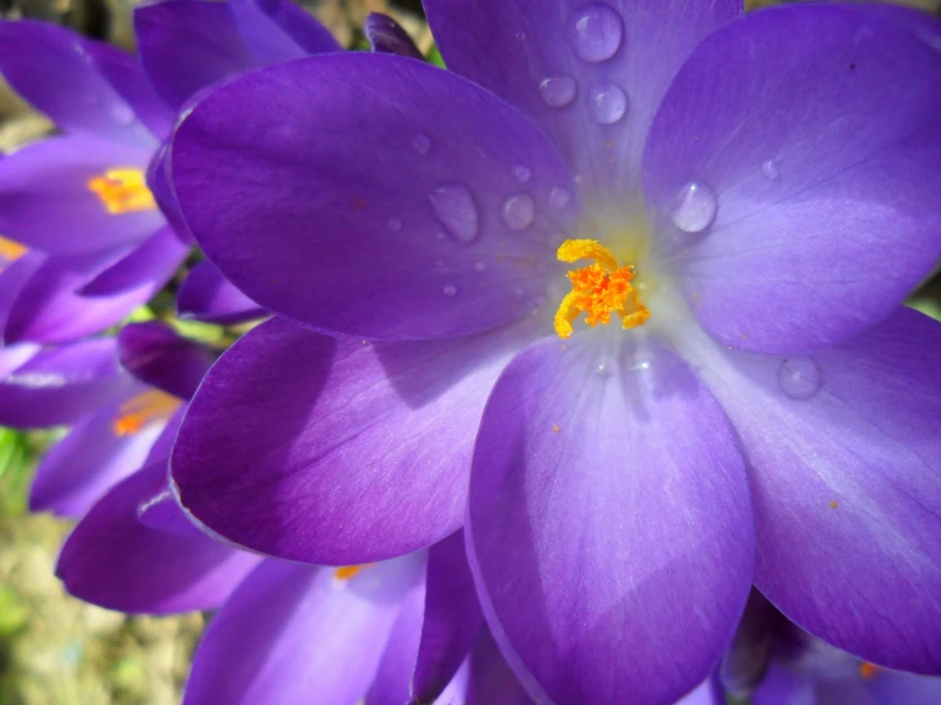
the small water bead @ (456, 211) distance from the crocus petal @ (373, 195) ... 0.8 centimetres
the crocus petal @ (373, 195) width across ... 2.2 centimetres
